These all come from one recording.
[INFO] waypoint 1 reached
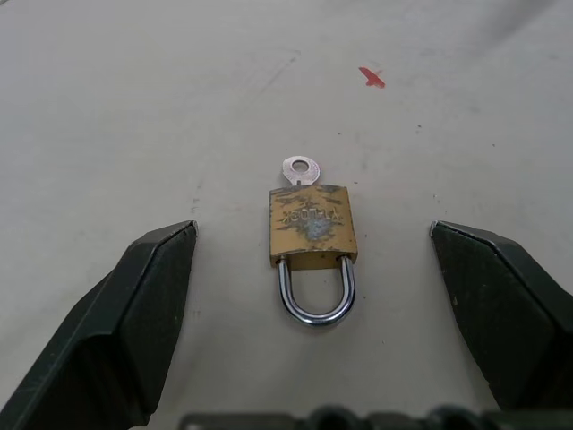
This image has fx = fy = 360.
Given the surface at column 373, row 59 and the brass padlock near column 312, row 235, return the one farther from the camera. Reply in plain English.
Comparing how far the surface at column 373, row 59 and the brass padlock near column 312, row 235 are from the camera, the farther is the surface at column 373, row 59.
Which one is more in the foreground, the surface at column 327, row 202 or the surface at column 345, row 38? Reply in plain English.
Of the surface at column 327, row 202 and the surface at column 345, row 38, the lower depth value goes to the surface at column 327, row 202.
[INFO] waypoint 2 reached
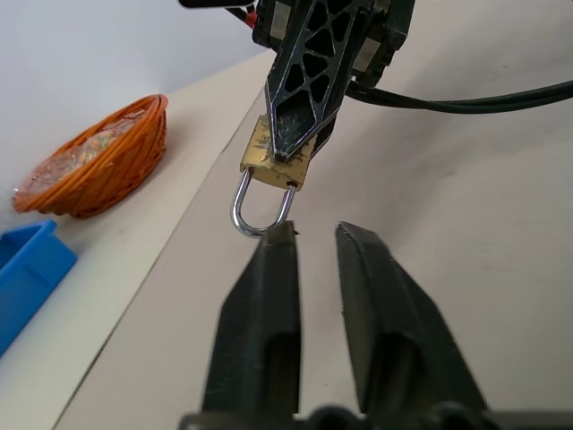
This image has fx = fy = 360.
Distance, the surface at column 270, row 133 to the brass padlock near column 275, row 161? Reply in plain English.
Between the surface at column 270, row 133 and the brass padlock near column 275, row 161, the distance is 0.010 m.
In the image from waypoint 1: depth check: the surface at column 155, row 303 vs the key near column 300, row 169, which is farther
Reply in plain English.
Of the two, the surface at column 155, row 303 and the key near column 300, row 169, the farther is the key near column 300, row 169.
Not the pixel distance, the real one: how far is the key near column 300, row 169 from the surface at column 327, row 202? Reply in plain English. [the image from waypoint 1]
The distance separating the key near column 300, row 169 and the surface at column 327, row 202 is roughly 0.021 m.
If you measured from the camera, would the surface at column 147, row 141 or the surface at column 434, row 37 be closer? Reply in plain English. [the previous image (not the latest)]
When the surface at column 147, row 141 and the surface at column 434, row 37 are compared by distance to the camera, the closer is the surface at column 147, row 141.
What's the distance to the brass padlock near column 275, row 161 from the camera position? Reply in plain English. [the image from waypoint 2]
The brass padlock near column 275, row 161 lies at roughly 0.116 m from the camera.
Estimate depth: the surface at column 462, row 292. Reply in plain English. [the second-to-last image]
The surface at column 462, row 292 appears at a camera distance of 0.084 m.
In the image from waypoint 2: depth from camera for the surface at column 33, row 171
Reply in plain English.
The z-distance from the camera to the surface at column 33, row 171 is 0.609 m.
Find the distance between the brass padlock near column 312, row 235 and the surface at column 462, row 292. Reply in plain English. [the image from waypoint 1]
The 3D distance between the brass padlock near column 312, row 235 and the surface at column 462, row 292 comes to 0.039 m.
